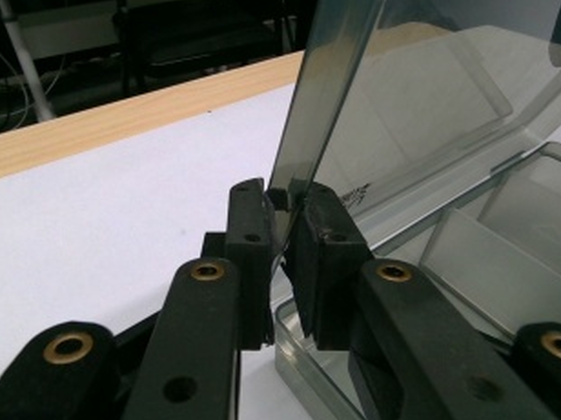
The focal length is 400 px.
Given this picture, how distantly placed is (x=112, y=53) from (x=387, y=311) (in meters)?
2.005

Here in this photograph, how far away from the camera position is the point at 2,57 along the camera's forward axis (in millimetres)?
1361

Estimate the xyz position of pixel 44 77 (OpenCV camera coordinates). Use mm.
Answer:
(-960, -543, 1531)

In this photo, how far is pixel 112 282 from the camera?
19.1 centimetres

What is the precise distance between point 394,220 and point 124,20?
100.3cm

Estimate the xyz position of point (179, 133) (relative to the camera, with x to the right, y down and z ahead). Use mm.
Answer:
(-76, -58, 293)

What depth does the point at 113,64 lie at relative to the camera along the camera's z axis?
1.792m

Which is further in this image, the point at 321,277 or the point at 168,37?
the point at 168,37

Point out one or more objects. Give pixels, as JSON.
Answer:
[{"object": "lid", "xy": [434, 95]}]

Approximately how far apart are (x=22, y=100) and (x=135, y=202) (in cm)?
165.2

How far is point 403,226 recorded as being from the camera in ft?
0.589

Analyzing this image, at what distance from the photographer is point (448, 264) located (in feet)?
0.637

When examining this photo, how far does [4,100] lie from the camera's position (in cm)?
150.5

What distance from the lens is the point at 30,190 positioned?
0.237m

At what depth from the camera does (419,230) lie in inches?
7.07

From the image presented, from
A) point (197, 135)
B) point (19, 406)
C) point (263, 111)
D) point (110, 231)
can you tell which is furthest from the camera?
point (263, 111)

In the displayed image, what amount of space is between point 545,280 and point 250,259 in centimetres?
13.8
